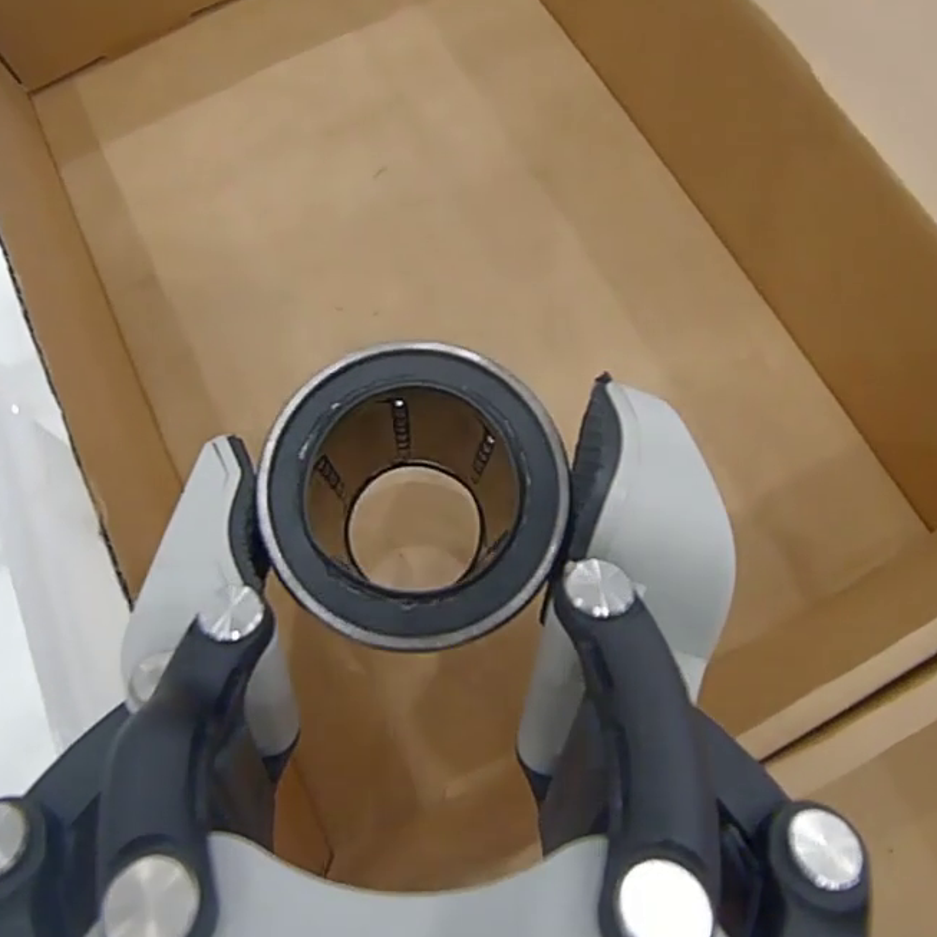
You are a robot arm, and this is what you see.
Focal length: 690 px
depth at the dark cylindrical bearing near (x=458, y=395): 12 cm
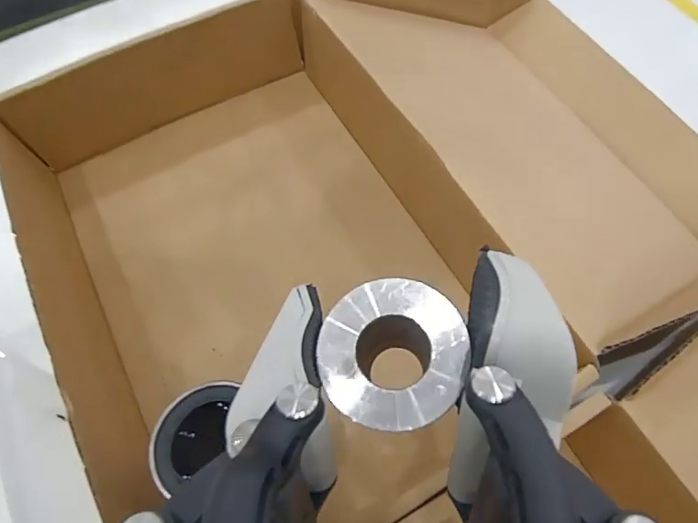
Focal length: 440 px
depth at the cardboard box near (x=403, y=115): 25 cm
